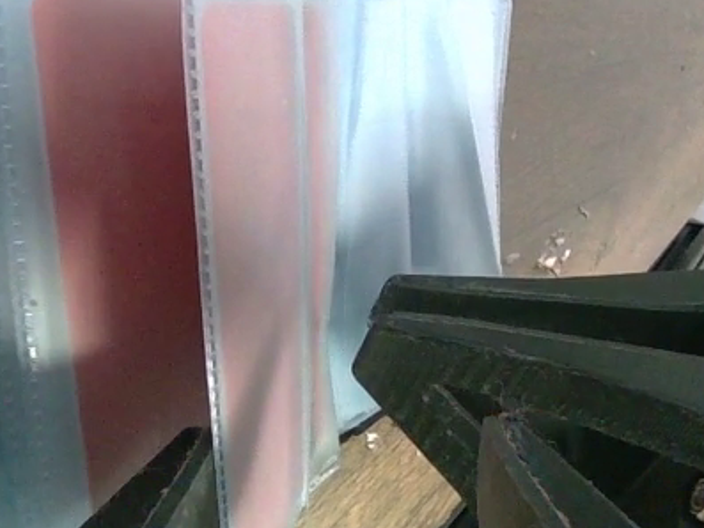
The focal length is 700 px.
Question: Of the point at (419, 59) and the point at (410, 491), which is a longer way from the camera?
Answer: The point at (410, 491).

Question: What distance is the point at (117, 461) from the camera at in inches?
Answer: 4in.

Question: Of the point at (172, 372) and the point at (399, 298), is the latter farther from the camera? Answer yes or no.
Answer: Yes.

